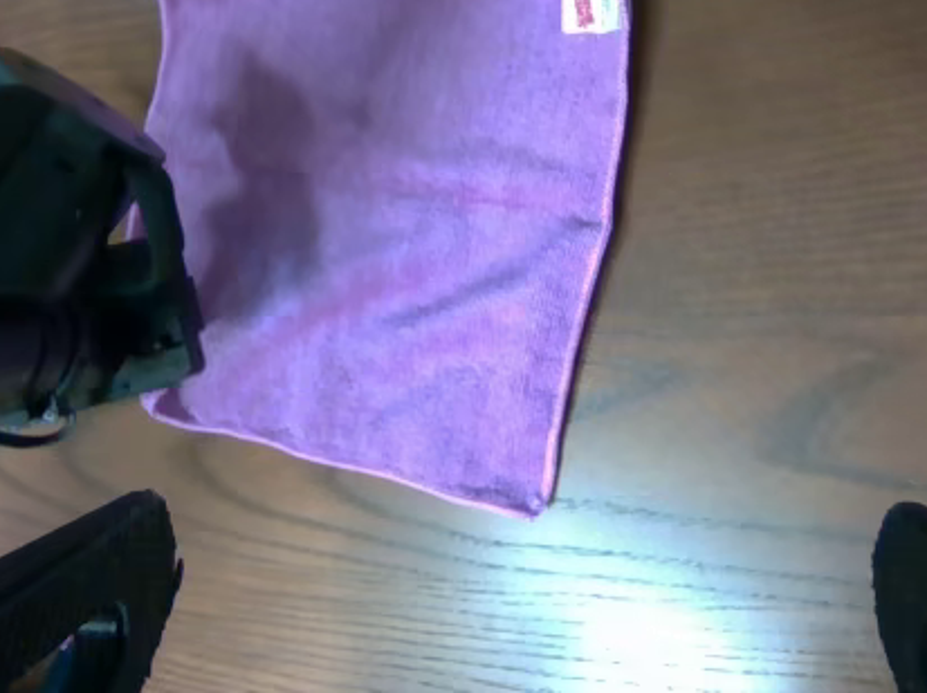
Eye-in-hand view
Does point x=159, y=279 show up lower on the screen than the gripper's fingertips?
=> No.
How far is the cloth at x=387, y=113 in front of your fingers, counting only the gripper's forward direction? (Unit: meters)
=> 0.31 metres.
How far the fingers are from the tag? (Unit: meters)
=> The gap is 0.29 metres.
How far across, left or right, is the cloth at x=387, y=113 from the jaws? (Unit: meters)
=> Probably 0.07 metres left.
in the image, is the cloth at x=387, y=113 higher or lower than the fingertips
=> The cloth at x=387, y=113 is higher in the image.
